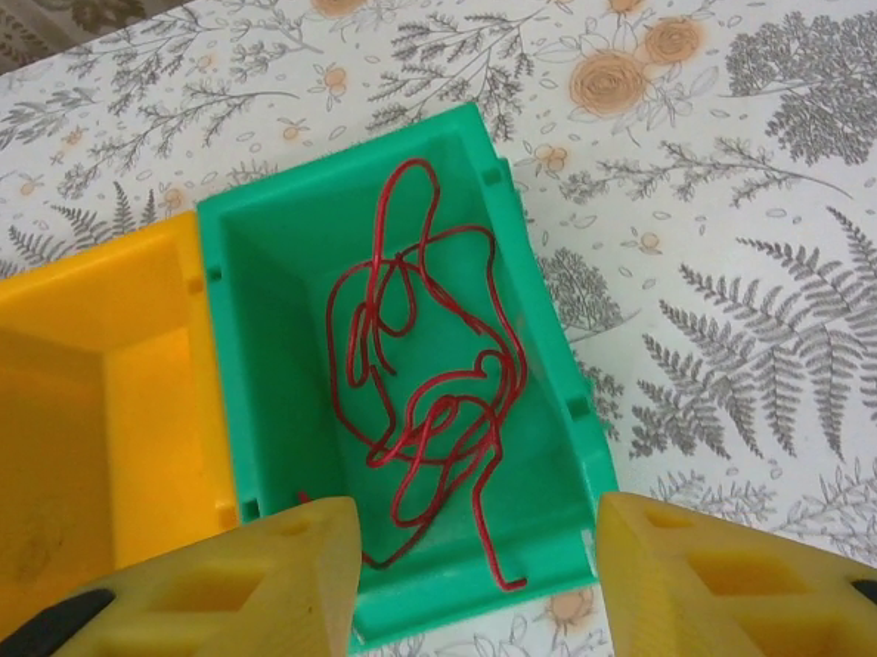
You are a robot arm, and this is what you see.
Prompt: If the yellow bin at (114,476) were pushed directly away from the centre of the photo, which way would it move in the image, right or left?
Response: Left.

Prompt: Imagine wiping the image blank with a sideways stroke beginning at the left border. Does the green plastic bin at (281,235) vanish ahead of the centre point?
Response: Yes.

